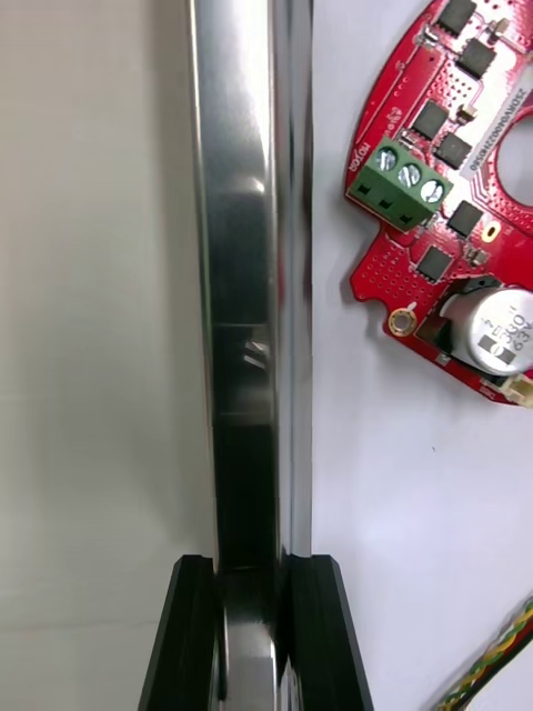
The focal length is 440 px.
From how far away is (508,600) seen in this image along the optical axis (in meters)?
0.16

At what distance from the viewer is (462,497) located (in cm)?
15.1

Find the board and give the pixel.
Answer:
(444, 189)

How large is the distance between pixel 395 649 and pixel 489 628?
0.04 meters

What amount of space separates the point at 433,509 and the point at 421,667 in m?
0.07

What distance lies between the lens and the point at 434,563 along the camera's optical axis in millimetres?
157

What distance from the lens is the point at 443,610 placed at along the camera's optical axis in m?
0.16

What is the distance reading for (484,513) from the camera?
15.3 cm

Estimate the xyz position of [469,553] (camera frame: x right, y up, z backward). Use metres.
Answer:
(0.077, -0.072, -0.157)

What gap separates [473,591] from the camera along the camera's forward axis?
16.1cm

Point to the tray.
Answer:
(247, 277)

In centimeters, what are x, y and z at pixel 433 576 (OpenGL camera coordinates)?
(6.4, -8.0, -15.8)

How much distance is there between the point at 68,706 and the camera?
0.560 ft

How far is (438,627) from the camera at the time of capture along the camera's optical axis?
0.540ft

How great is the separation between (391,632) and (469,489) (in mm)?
64
